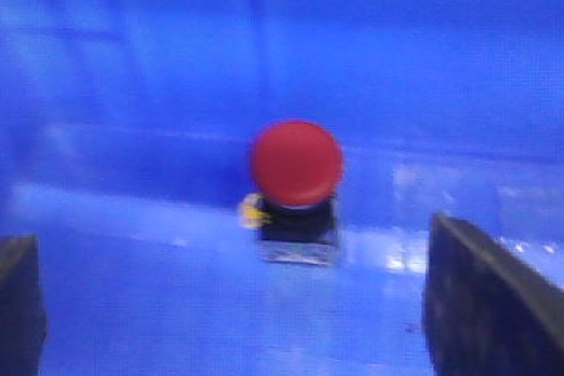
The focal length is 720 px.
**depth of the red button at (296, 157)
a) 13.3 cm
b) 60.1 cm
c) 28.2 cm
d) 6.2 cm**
c) 28.2 cm

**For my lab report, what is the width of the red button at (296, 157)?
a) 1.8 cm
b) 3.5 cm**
b) 3.5 cm

